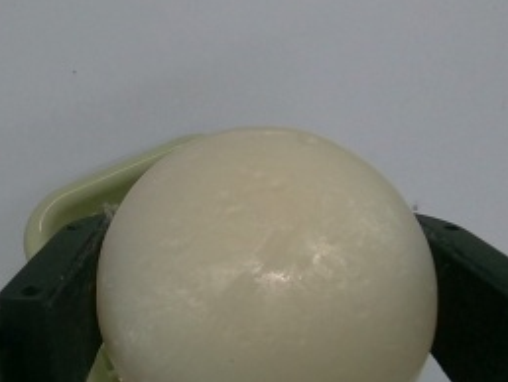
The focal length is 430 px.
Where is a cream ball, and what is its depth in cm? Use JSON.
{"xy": [266, 280], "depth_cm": 7.0}
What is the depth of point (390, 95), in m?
0.21
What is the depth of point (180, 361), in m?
0.07
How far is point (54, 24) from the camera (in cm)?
23.3
